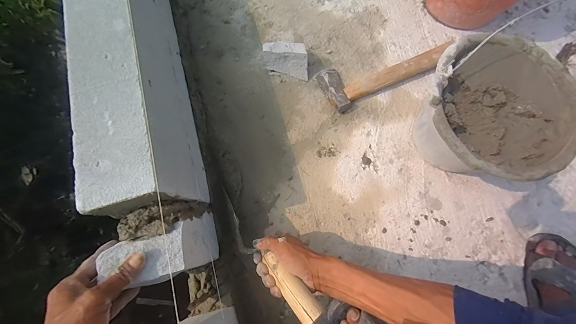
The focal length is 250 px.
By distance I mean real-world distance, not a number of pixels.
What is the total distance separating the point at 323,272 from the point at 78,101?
42.4cm

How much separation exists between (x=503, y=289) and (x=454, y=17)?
60.8 centimetres

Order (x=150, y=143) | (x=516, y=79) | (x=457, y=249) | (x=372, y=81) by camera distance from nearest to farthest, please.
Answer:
(x=150, y=143), (x=516, y=79), (x=457, y=249), (x=372, y=81)

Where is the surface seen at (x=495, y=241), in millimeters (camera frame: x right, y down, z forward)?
(417, 160, 499)

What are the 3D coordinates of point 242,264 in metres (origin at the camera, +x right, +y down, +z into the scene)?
(-0.091, 0.205, 0.497)

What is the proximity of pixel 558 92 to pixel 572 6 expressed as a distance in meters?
0.46

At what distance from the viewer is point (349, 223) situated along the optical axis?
20.12 inches

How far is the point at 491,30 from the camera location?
637mm

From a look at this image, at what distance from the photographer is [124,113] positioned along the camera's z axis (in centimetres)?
33.4

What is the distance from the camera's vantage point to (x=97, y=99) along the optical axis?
34.1 cm

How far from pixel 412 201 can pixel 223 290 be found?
16.02 inches

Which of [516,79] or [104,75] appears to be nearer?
[104,75]

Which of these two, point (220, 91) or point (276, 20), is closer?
point (220, 91)

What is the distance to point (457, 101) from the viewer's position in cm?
43.9

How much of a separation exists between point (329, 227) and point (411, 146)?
0.834 feet

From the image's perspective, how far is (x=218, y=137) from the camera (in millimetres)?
561

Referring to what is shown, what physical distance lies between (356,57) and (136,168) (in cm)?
54.4

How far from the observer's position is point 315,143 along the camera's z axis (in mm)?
559

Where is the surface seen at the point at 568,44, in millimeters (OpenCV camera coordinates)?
(686, -288, 607)

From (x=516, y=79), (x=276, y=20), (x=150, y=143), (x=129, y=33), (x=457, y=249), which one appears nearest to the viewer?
(x=150, y=143)

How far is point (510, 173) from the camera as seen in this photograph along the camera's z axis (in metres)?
0.36

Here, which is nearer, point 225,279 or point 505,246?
point 225,279

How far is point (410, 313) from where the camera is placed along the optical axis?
0.31 meters
